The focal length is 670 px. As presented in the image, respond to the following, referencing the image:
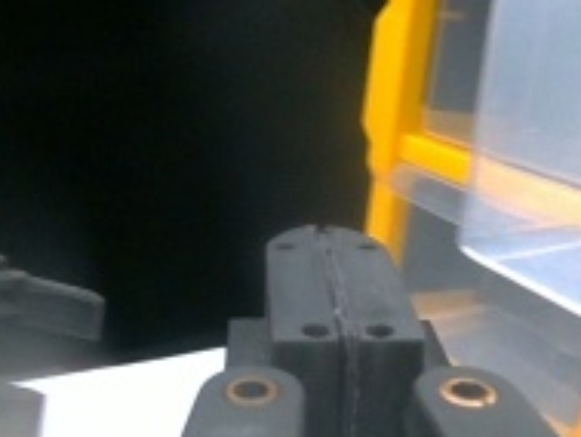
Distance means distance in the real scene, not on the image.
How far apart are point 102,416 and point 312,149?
100.6 centimetres

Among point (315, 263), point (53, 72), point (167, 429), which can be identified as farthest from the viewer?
point (53, 72)

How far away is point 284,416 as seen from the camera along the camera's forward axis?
0.07 metres

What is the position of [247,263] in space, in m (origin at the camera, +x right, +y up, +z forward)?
(-0.091, -0.093, 1.382)

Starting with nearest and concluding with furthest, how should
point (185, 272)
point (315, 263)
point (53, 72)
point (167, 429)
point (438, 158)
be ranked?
point (315, 263), point (438, 158), point (167, 429), point (53, 72), point (185, 272)

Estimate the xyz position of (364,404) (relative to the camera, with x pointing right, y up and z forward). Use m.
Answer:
(0.009, -0.024, 0.084)

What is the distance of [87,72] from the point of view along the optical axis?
1.10 metres

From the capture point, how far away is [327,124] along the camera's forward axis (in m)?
1.38

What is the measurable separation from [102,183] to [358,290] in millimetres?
1127

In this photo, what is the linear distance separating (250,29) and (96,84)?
0.31m

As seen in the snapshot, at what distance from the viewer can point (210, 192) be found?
1.29m

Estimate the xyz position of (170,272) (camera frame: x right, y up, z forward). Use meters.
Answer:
(-0.235, -0.106, 1.292)

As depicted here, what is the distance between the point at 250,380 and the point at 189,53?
1171mm

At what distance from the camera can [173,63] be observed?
3.867ft

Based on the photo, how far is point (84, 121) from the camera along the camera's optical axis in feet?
3.68

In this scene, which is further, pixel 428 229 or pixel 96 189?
pixel 96 189

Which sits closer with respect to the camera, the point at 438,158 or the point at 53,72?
the point at 438,158

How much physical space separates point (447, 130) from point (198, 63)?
0.97 metres

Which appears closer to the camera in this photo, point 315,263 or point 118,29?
point 315,263

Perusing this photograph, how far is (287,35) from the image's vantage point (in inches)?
50.47

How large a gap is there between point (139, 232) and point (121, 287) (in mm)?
111

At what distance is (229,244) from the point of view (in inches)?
52.90

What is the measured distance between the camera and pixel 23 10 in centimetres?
102.8
